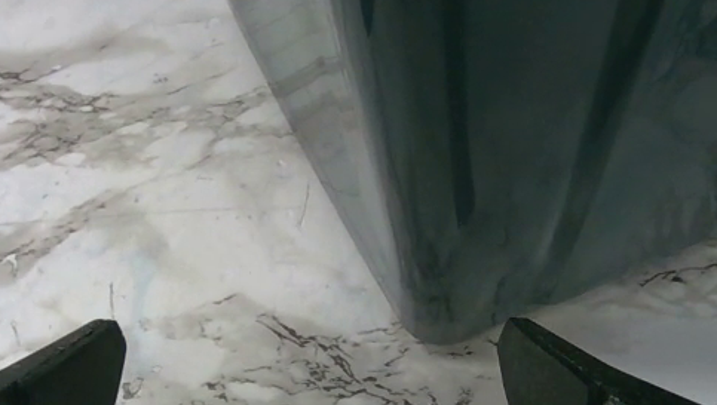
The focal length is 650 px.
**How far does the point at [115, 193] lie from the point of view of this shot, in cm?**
Looks like 26.8 cm.

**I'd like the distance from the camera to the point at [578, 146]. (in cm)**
Estimated at 12.2 cm.

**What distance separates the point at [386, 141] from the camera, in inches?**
Approximately 4.5 in.

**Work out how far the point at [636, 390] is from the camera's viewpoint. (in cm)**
Close to 9.9 cm.

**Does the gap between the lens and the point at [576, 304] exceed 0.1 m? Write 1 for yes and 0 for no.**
1

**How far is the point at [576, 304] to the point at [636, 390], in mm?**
Looks like 126 mm.

